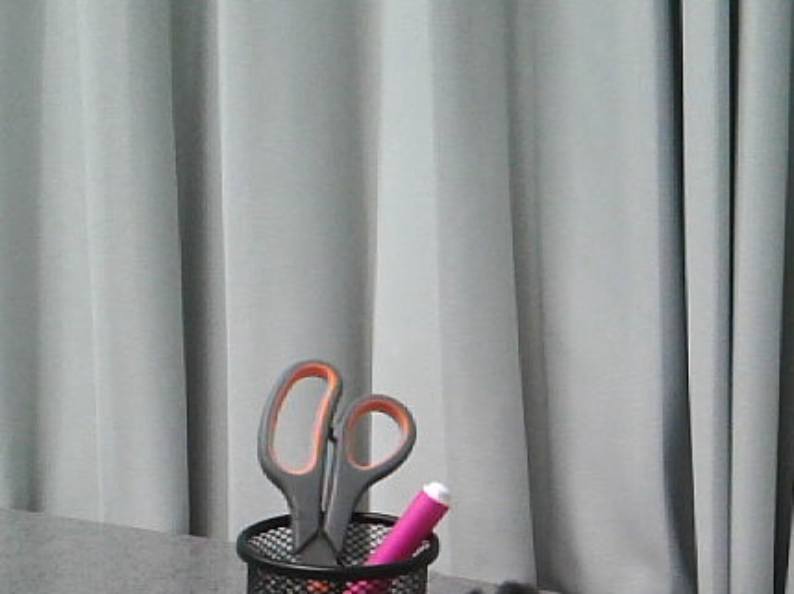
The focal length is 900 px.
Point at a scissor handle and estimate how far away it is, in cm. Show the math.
Position in the image: (300, 482)
Opposite edges: (258, 443), (326, 453)
Size in the image = √((326 - 258)² + (453 - 443)²) = 69 px
Physical size ≈ 3.3 cm
Depth = focal length × physical size / size in the image = 900 × 3.3 / 69 = 43.0 cm
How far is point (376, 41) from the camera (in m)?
0.64
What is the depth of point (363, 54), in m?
0.66
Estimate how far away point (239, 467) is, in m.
0.70
